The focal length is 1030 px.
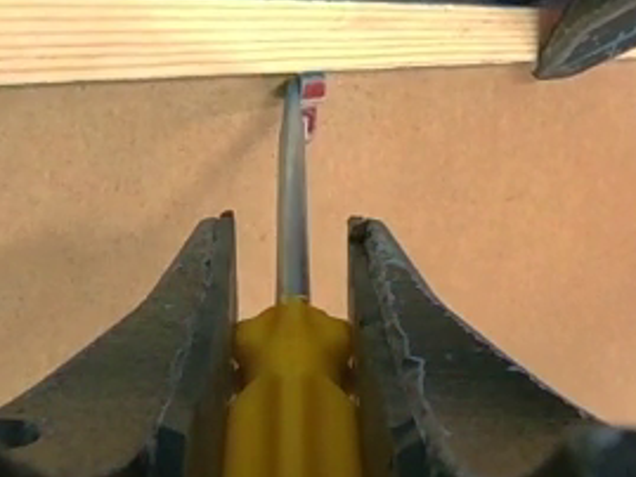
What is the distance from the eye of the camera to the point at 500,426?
0.250 ft

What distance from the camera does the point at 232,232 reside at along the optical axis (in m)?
0.138

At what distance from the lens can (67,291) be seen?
194 mm

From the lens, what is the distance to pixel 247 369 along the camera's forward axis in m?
0.117

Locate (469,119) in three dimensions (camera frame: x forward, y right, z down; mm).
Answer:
(275, 41, -33)

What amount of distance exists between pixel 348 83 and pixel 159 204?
59 millimetres

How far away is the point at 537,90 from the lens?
0.974 feet

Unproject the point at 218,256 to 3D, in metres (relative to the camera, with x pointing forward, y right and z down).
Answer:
(0.125, -0.012, 0.002)

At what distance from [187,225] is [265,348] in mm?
98

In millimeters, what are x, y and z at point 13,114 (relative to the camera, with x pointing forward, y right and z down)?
(177, -53, -22)

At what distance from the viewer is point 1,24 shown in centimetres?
16.3

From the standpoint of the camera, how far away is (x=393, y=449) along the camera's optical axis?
0.231 feet

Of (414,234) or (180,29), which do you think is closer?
(180,29)

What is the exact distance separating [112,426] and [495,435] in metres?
0.028

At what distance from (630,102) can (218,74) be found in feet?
0.612

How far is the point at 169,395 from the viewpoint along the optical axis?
84mm

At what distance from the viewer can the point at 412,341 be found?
0.097 m
